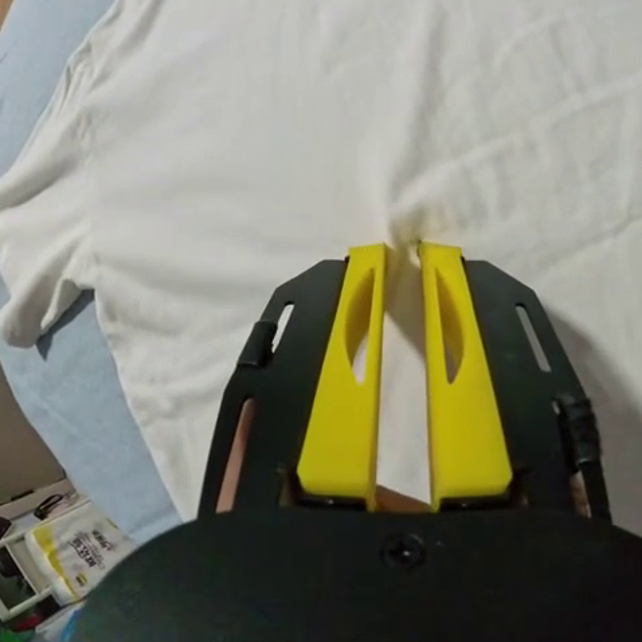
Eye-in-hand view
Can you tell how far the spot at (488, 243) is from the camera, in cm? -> 17
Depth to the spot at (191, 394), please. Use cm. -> 25
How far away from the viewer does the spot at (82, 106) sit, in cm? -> 28
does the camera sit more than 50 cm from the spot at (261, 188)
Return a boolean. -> False
